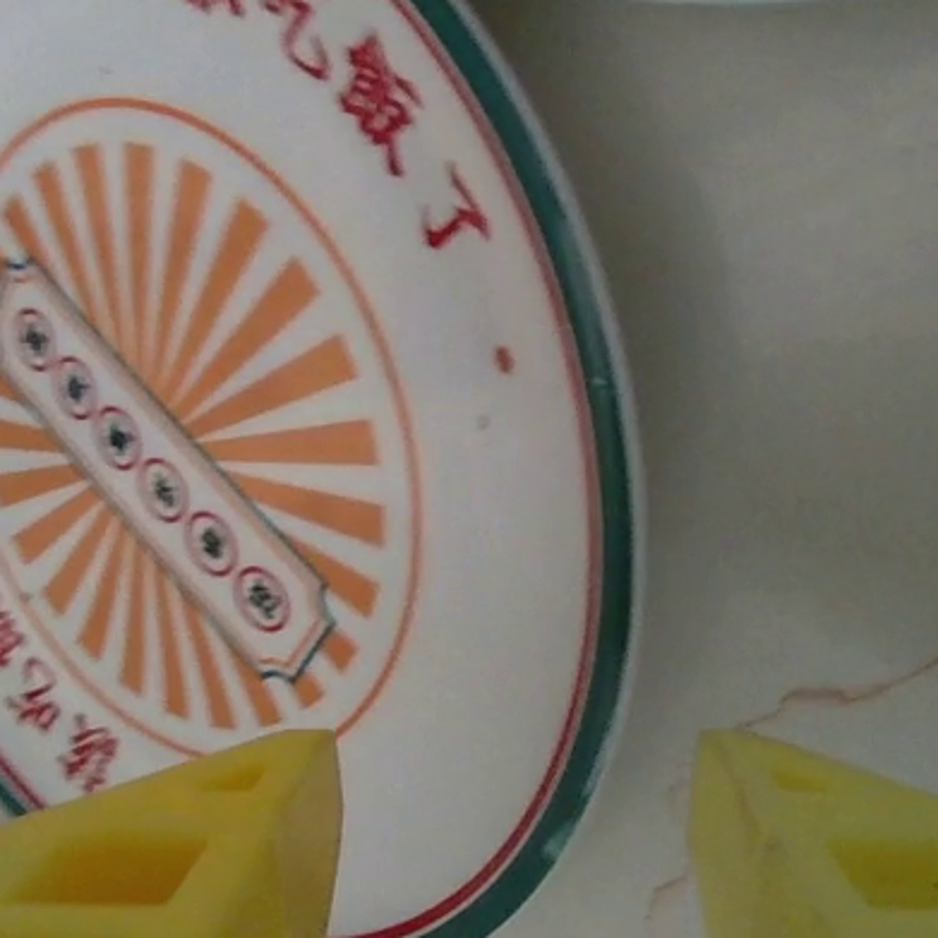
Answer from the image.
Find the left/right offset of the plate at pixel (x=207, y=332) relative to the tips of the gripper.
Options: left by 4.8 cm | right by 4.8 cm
left by 4.8 cm
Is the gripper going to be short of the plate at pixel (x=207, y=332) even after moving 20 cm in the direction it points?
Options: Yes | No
No
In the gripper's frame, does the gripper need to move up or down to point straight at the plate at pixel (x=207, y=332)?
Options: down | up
up
